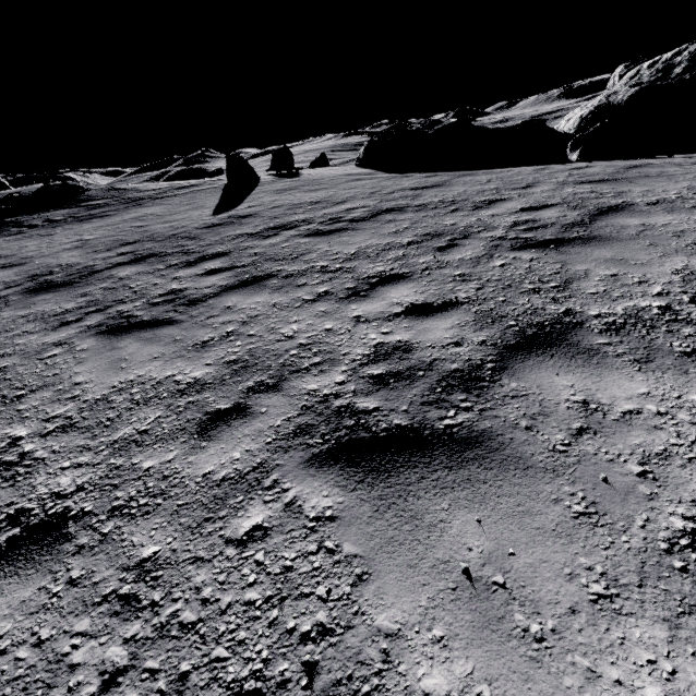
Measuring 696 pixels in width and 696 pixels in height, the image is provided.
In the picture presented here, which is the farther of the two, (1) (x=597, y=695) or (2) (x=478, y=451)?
(2) (x=478, y=451)

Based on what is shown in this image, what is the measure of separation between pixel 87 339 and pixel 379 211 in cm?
622

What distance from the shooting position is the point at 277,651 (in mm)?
1476

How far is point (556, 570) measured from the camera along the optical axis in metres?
1.56

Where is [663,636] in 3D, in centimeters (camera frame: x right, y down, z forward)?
(119, 109, 132)

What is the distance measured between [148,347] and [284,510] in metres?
3.03

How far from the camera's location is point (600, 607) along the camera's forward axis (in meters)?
1.42

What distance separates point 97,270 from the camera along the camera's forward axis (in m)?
7.68

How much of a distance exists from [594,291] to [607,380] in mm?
1474

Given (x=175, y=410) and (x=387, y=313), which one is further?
(x=387, y=313)

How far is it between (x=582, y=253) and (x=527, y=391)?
287cm

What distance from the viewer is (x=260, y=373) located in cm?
327

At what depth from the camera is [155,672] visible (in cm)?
149

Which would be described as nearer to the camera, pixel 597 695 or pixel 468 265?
pixel 597 695

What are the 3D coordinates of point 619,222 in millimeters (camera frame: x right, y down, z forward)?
(3935, -1831, 5065)

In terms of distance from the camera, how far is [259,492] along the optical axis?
85.3 inches

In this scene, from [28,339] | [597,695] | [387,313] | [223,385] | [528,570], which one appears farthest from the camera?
[28,339]

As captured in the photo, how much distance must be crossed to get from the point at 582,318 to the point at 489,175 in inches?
330

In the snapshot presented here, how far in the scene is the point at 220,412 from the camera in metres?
2.89

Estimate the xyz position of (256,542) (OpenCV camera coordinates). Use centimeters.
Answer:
(-49, 106, 190)

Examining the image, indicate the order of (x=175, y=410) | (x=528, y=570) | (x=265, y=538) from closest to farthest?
(x=528, y=570) → (x=265, y=538) → (x=175, y=410)

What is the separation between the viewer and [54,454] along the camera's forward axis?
9.17ft

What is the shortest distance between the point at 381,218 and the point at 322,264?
2590 mm
